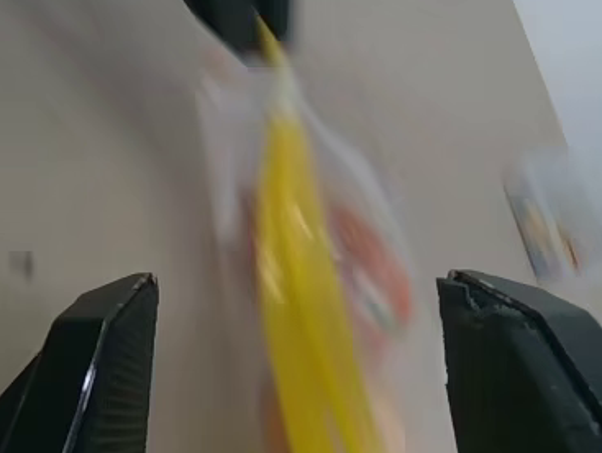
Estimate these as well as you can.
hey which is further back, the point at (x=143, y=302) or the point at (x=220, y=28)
The point at (x=220, y=28).

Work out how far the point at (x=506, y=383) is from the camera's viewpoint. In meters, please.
The point at (x=506, y=383) sits about 0.076 metres away.

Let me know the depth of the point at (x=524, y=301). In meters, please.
The depth is 0.081 metres.

